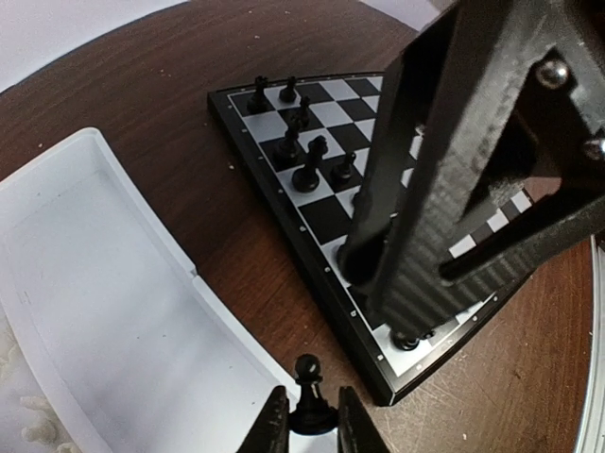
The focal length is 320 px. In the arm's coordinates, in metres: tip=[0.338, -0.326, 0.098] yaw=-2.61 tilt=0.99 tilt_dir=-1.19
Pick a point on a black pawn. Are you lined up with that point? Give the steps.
Black pawn: at (314, 417)
Going straight down, the gripper lands at: (314, 399)
Offset right in the image ≈ -0.002 m
Offset up in the image ≈ -0.006 m
Image right, in the arm's axes = (cos(yaw), sin(yaw)) = (cos(-2.61), sin(-2.61)) = (-0.862, -0.507)
Image up, in the arm's axes = (-sin(yaw), cos(yaw)) = (0.507, -0.862)
Move = offset right × image right + offset up × image up = -0.002 × (-0.862, -0.507) + (-0.006) × (0.507, -0.862) = (-0.001, 0.006) m
Target = tip + move = (0.338, -0.326) + (-0.001, 0.006) = (0.337, -0.320) m
Length of the move = √((-0.001)² + 0.006²) = 0.006 m
Lined up (within 0.02 m)? 0.006 < 0.02, so yes
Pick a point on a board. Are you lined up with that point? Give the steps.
Board: at (314, 219)
Going straight down, the gripper lands at: (314, 399)
Offset right in the image ≈ 0.015 m
Offset up in the image ≈ 0.116 m
Image right, in the arm's axes = (cos(yaw), sin(yaw)) = (cos(-2.61), sin(-2.61)) = (-0.862, -0.507)
Image up, in the arm's axes = (-sin(yaw), cos(yaw)) = (0.507, -0.862)
Move = offset right × image right + offset up × image up = 0.015 × (-0.862, -0.507) + 0.116 × (0.507, -0.862) = (0.046, -0.108) m
Target = tip + move = (0.338, -0.326) + (0.046, -0.108) = (0.384, -0.434) m
Length of the move = √(0.046² + (-0.108)²) = 0.117 m
Lined up (within 0.02 m)? 0.117 ≥ 0.02, so no
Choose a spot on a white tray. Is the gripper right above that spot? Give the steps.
White tray: at (144, 363)
Going straight down, the gripper lands at: (314, 399)
Offset right in the image ≈ -0.079 m
Offset up in the image ≈ 0.013 m
Image right, in the arm's axes = (cos(yaw), sin(yaw)) = (cos(-2.61), sin(-2.61)) = (-0.862, -0.507)
Image up, in the arm's axes = (-sin(yaw), cos(yaw)) = (0.507, -0.862)
Move = offset right × image right + offset up × image up = -0.079 × (-0.862, -0.507) + 0.013 × (0.507, -0.862) = (0.075, 0.029) m
Target = tip + move = (0.338, -0.326) + (0.075, 0.029) = (0.413, -0.297) m
Length of the move = √(0.075² + 0.029²) = 0.080 m
Lined up (within 0.02 m)? 0.080 ≥ 0.02, so no
